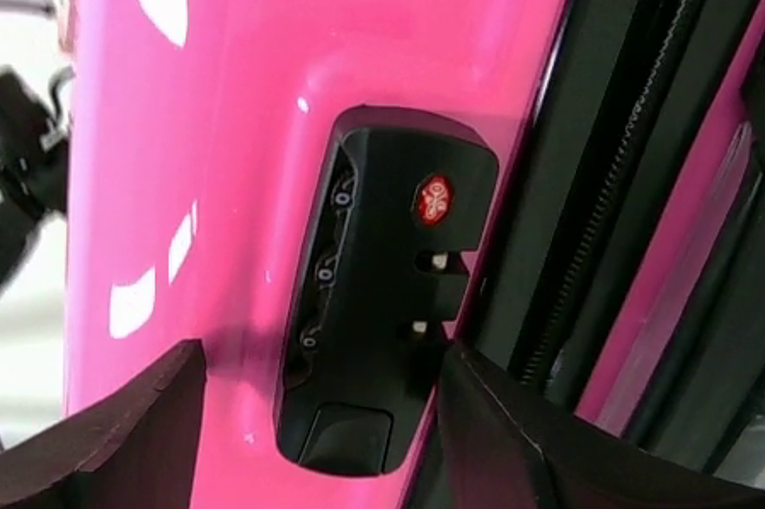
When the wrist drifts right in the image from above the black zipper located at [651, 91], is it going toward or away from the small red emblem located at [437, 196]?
away from
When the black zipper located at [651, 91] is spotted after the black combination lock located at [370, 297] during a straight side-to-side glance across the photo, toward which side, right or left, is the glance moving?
right
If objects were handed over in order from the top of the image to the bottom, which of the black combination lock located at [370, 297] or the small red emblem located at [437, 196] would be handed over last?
the black combination lock
